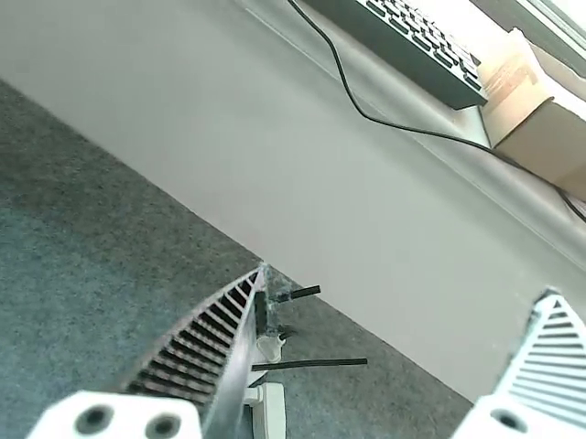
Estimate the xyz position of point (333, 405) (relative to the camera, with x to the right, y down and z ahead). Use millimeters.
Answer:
(42, 191, 425)

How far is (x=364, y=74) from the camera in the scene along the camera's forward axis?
0.280 m

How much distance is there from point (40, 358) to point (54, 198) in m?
0.156

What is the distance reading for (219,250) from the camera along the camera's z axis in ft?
1.531

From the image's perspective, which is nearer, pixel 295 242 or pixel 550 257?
pixel 550 257

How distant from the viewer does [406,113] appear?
0.289 meters

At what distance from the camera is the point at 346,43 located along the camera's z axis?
10.90 inches

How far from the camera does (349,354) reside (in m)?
0.473

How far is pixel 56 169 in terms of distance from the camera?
1.388 feet

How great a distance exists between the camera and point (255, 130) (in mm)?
379

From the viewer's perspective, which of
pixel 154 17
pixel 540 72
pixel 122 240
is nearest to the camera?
pixel 540 72

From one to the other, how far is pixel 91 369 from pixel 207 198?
0.661 feet

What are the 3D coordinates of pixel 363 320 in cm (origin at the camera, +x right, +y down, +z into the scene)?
(8.4, 12.1, 49.3)

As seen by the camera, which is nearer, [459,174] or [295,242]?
[459,174]

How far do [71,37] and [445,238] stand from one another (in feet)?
1.292

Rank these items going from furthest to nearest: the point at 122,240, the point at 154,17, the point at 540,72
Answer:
the point at 122,240 > the point at 154,17 > the point at 540,72

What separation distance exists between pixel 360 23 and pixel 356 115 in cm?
7.2

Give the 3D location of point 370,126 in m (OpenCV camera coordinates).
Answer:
(0.062, -0.075, 0.333)

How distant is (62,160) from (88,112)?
57 millimetres

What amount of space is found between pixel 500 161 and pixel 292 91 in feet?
0.548

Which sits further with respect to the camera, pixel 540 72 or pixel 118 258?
pixel 118 258

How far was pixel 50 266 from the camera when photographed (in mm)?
364

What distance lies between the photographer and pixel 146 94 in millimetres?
398
